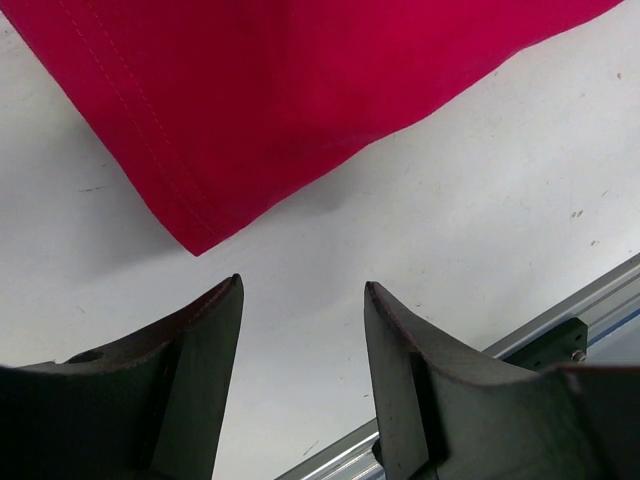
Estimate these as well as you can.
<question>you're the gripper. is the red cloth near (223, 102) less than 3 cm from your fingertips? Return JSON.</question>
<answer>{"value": false}</answer>
